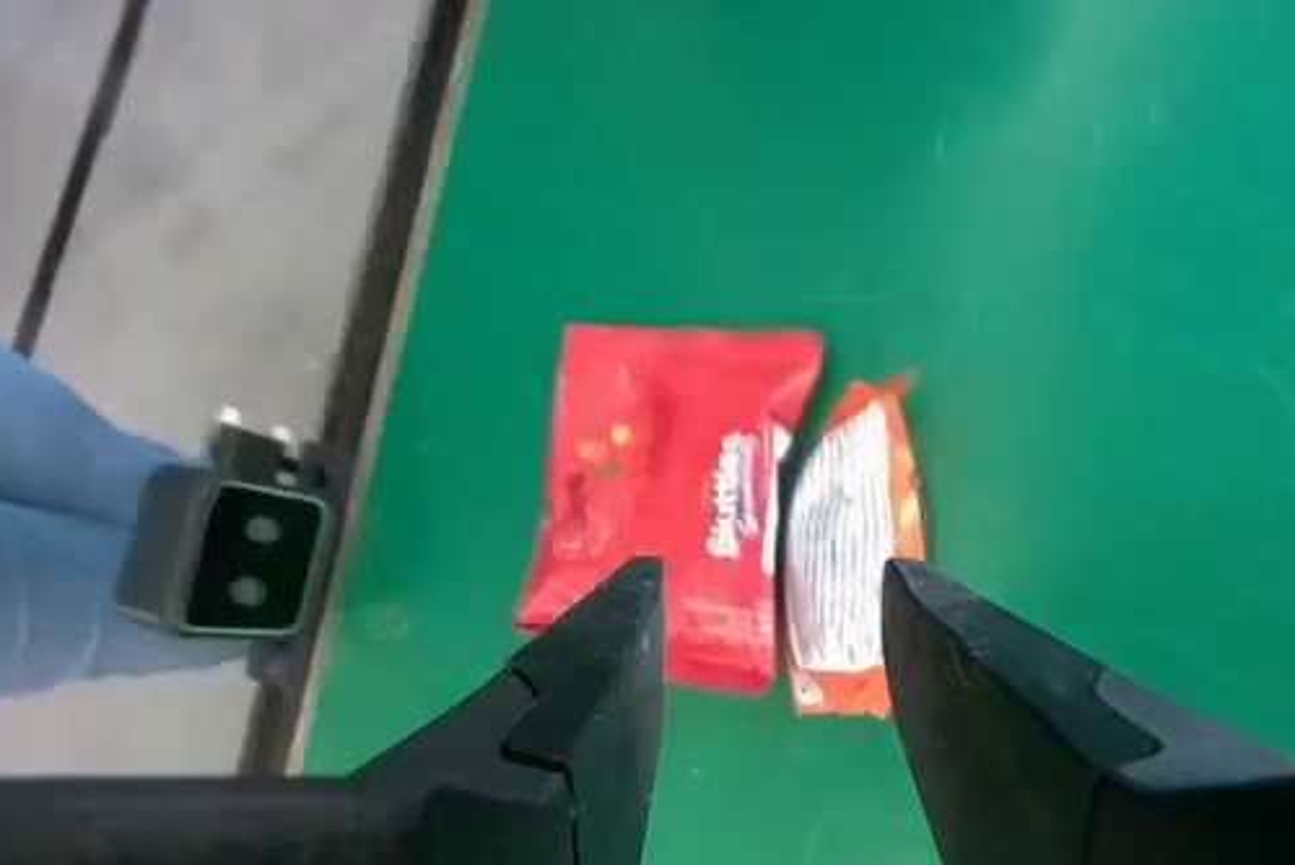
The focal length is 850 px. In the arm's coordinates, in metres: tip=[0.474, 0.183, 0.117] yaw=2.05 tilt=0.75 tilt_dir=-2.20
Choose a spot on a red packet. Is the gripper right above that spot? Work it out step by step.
Red packet: pixel (663, 502)
Where the gripper would land: (927, 659)
Gap right in the picture ≈ -0.062 m
Gap up in the picture ≈ 0.040 m
Picture right, in the arm's axes = (cos(yaw), sin(yaw)) = (cos(2.05), sin(2.05)) = (-0.461, 0.887)
Picture up, in the arm's axes = (-sin(yaw), cos(yaw)) = (-0.887, -0.461)
Move = gap right * picture right + gap up * picture up = -0.062 * (-0.461, 0.887) + 0.040 * (-0.887, -0.461) = (-0.007, -0.073) m
Goal = tip + move = (0.474, 0.183) + (-0.007, -0.073) = (0.467, 0.110) m
Length of the move = sqrt((-0.007)^2 + (-0.073)^2) = 0.073 m
Lined up (within 0.02 m)? 0.073 >= 0.02, so no
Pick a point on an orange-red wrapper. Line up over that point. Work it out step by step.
Orange-red wrapper: pixel (836, 549)
Where the gripper would land: (927, 659)
Gap right in the picture ≈ -0.017 m
Gap up in the picture ≈ 0.024 m
Picture right, in the arm's axes = (cos(yaw), sin(yaw)) = (cos(2.05), sin(2.05)) = (-0.461, 0.887)
Picture up, in the arm's axes = (-sin(yaw), cos(yaw)) = (-0.887, -0.461)
Move = gap right * picture right + gap up * picture up = -0.017 * (-0.461, 0.887) + 0.024 * (-0.887, -0.461) = (-0.013, -0.026) m
Goal = tip + move = (0.474, 0.183) + (-0.013, -0.026) = (0.461, 0.157) m
Length of the move = sqrt((-0.013)^2 + (-0.026)^2) = 0.029 m
Lined up already (within 0.02 m)? 0.029 >= 0.02, so no
